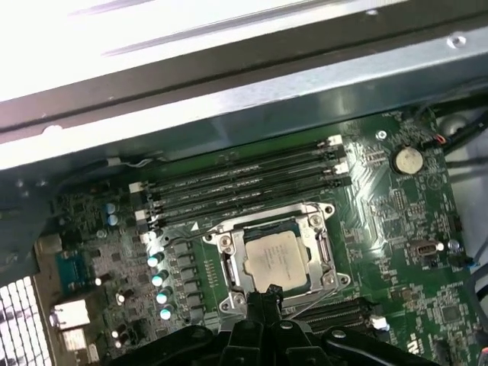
Operator: If the cpu and the round coin battery seen at <406, 158> were accidentally swapped, on which side of the cpu would the round coin battery seen at <406, 158> then be, left or right?
Robot: left
Operator: If a hook dragged the metal-framed socket horizontally until it reached the nearer side edge of the picture, would it move right or left?
Robot: right
Operator: In the camera's image, would moving the metal-framed socket straight to the left head it toward the round coin battery seen at <406, 158>?
Robot: no
